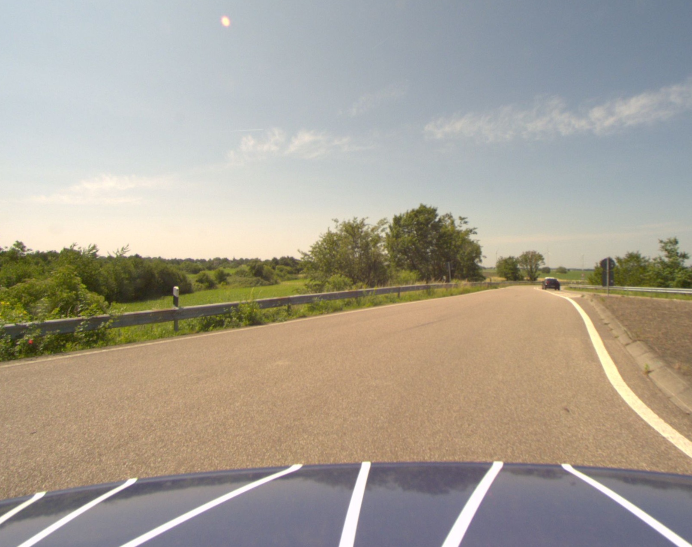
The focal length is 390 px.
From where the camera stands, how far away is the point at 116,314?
863cm

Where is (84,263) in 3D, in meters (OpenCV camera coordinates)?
(-35.65, -1.44, 55.71)

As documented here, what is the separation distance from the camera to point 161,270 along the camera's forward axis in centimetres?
7389

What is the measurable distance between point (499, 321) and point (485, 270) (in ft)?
168

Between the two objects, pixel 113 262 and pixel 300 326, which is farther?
pixel 113 262

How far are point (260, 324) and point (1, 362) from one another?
17.4ft

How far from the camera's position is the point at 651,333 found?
790cm

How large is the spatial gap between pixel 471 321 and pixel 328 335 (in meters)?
4.50

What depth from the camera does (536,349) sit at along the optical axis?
747cm

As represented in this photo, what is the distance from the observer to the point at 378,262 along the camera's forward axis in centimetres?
2580

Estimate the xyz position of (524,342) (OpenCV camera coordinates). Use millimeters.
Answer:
(3811, 1453, 8094)

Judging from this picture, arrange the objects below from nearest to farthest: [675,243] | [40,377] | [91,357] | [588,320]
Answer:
[40,377], [91,357], [588,320], [675,243]

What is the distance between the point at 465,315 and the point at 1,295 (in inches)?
534

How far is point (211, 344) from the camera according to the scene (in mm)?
8815

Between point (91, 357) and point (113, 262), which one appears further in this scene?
point (113, 262)

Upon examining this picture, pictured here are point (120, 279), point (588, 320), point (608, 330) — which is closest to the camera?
point (608, 330)

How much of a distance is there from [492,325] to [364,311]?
5.43 m

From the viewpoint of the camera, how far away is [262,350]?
7.86 m

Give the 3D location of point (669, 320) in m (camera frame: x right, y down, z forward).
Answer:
(8.48, 1.22, 9.74)

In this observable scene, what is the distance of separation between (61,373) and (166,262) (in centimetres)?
7794

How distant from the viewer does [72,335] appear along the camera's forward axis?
8096mm

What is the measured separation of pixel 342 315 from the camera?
45.0 ft

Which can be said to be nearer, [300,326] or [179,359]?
[179,359]
